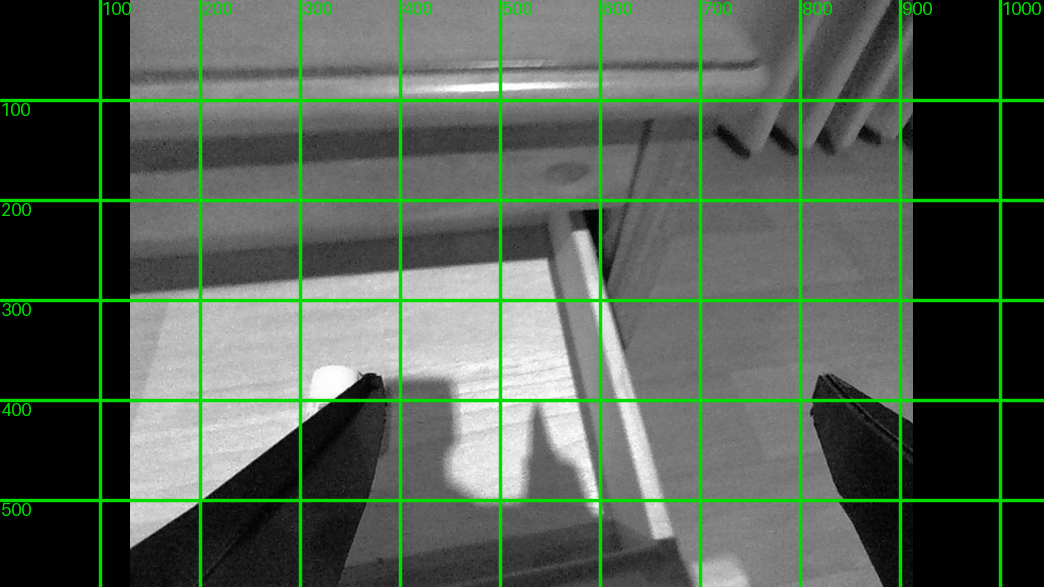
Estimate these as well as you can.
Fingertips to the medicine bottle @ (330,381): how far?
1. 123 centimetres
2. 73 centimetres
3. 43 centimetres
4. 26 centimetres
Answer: 4.
